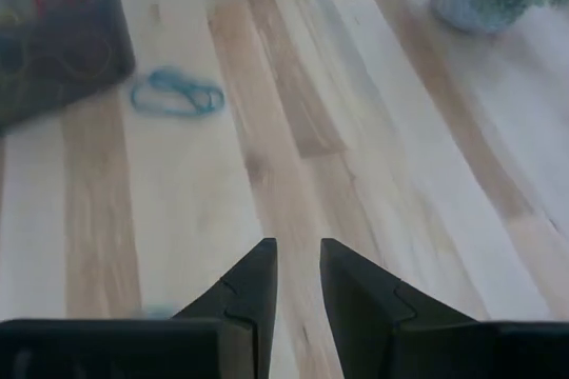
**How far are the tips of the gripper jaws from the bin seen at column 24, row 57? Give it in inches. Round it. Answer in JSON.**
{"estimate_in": 9}

